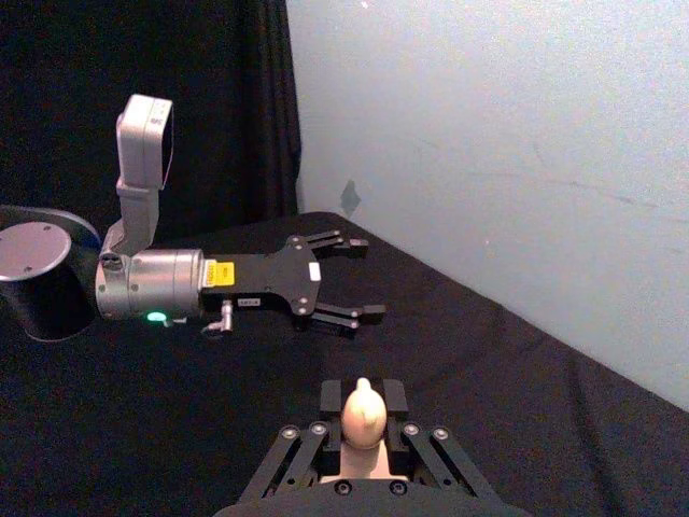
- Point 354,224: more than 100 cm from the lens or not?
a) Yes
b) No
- b) No
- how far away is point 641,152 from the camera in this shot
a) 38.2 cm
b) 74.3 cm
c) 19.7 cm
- a) 38.2 cm
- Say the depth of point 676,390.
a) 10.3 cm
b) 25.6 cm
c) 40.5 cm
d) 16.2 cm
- c) 40.5 cm
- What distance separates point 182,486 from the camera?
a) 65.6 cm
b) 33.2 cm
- b) 33.2 cm
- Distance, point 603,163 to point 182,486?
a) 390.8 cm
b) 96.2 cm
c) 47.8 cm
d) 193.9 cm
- c) 47.8 cm
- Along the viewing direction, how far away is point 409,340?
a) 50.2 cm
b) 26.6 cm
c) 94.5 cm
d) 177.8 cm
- a) 50.2 cm
